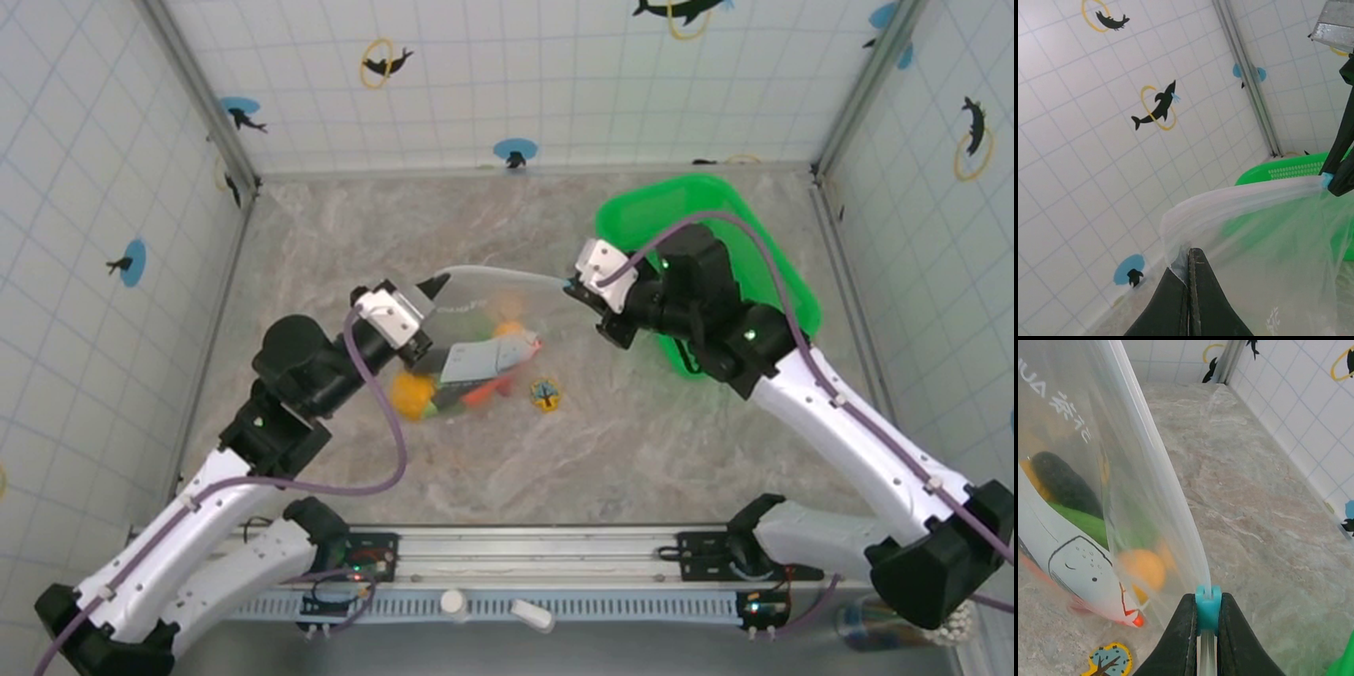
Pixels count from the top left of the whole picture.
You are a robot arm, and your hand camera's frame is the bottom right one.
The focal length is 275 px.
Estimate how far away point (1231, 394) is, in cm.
78.7
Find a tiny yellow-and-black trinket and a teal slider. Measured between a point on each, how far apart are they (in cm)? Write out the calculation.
Tiny yellow-and-black trinket: pixel (1109, 662), depth ≈ 30.6 cm
Teal slider: pixel (1208, 600), depth ≈ 8.4 cm
Offset across the image ≈ 18.0 cm
Depth offset = 30.6 − 8.4 = 22.2 cm
Total distance = √(offset across the image² + depth offset²) = √(18.0² + 22.2²) = 28.6 cm
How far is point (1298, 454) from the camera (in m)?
0.68
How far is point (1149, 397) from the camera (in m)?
0.66
